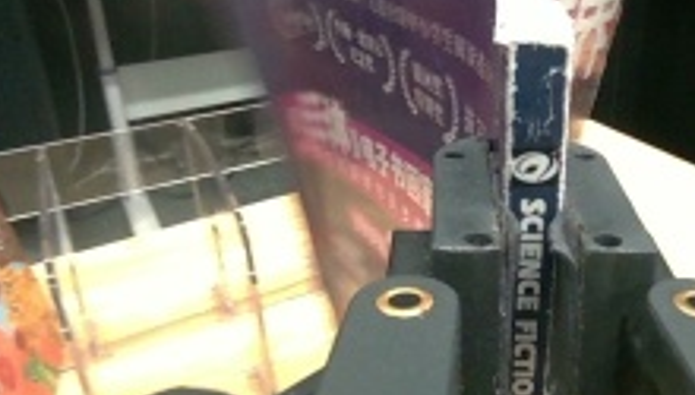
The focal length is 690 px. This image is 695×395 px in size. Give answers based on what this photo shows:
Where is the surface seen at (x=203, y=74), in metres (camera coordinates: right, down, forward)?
(-0.391, -0.344, 1.953)

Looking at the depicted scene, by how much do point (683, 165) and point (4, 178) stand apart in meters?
0.533

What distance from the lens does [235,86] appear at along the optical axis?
200.3cm

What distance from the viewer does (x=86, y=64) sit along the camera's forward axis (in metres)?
1.829

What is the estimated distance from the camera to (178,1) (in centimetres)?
188.1

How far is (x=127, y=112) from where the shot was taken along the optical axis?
190.2 cm

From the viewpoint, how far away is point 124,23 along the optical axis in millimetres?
1853

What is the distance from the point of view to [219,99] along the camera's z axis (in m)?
1.993

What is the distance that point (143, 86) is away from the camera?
1.896m

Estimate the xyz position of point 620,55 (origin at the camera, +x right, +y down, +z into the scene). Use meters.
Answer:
(0.644, -0.335, 1.528)

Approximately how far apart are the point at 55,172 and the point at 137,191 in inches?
1.79

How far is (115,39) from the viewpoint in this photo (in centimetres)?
185.3

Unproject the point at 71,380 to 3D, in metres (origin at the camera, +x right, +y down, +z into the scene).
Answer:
(-0.157, 0.105, 0.429)

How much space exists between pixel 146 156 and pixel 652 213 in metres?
0.381

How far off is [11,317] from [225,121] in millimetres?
156

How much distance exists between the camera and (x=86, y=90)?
6.112 feet
